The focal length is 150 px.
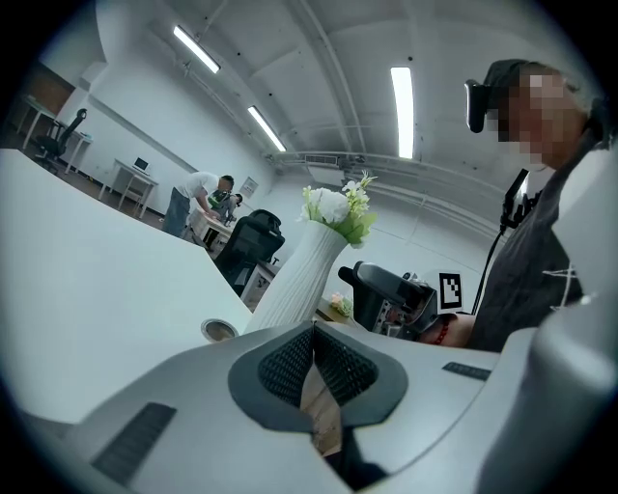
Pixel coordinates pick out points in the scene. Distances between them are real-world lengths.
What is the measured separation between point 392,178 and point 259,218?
9.758 ft

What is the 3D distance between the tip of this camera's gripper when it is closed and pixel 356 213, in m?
0.143

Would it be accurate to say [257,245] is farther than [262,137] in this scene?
No

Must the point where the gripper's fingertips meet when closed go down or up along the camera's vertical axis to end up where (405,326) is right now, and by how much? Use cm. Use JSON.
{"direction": "down", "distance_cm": 6.4}

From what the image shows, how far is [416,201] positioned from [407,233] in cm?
61.5

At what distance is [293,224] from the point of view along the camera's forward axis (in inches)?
147.10

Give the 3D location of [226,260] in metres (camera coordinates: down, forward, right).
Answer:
(0.098, 0.990, -0.621)

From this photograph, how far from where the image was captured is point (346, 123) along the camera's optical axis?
7.102 feet

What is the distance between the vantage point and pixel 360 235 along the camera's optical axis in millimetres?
214

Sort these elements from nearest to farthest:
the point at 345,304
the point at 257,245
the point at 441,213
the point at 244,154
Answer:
the point at 345,304
the point at 257,245
the point at 441,213
the point at 244,154

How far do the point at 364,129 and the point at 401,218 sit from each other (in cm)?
186.7

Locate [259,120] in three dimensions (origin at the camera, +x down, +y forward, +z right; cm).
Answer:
(-254.8, 226.4, -101.7)

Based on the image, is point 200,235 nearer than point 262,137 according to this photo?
Yes

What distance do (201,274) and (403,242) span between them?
115.93 inches

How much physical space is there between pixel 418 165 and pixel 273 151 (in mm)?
3560

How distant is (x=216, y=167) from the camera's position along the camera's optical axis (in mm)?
3169

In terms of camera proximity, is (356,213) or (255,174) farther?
(255,174)

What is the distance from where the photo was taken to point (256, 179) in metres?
4.150

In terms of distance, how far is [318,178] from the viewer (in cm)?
349.8

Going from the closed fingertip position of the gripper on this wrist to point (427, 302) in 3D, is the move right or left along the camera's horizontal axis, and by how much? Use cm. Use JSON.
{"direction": "right", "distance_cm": 15.8}

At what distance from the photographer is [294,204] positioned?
12.936ft

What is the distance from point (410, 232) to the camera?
8.029 ft

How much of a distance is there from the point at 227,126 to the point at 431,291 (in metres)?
4.846

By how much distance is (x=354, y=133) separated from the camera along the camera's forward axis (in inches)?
92.83

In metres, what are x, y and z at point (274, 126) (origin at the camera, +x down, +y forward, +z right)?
(-2.851, 2.801, -0.839)

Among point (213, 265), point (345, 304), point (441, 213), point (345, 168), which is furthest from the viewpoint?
point (345, 168)

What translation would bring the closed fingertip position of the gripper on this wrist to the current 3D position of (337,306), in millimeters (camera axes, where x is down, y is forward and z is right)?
(297, 718, 153)
